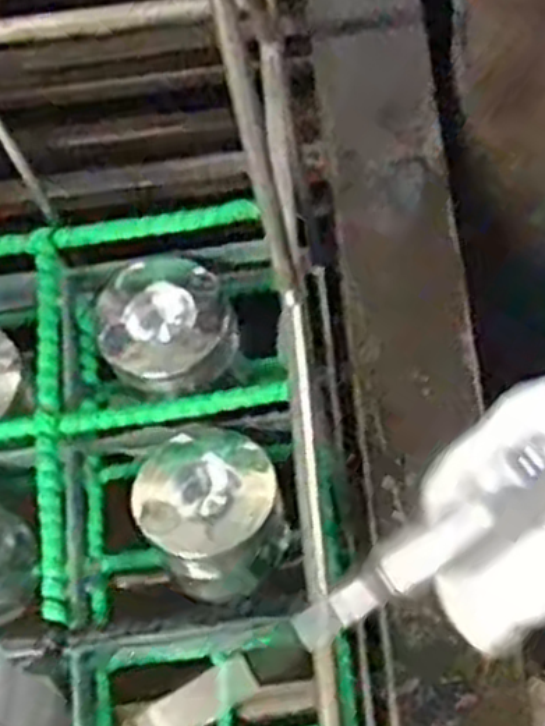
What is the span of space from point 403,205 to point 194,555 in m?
0.307

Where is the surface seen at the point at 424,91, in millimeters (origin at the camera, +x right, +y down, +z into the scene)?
(120, -209, 842)

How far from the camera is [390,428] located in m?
0.678

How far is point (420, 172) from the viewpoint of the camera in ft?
2.579

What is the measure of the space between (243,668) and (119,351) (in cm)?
21.6

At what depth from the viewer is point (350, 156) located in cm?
76.8

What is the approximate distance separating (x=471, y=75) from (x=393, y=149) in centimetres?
10.4

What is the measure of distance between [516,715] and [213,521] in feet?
0.711

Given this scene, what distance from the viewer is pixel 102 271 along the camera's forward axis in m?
0.732

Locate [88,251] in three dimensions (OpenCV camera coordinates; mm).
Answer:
(-120, -71, 729)

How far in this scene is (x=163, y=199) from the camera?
2.839 ft

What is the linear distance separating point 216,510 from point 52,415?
0.113 metres

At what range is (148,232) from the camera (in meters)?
0.713

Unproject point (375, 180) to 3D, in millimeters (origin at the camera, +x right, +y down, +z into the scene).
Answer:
(76, -130, 780)

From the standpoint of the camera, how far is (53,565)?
61.1 cm

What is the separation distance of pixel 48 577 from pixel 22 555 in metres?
0.083

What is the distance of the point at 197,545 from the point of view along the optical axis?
0.626m

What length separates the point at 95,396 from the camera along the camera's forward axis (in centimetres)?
76.2

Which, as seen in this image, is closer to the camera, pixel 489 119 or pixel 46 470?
pixel 46 470
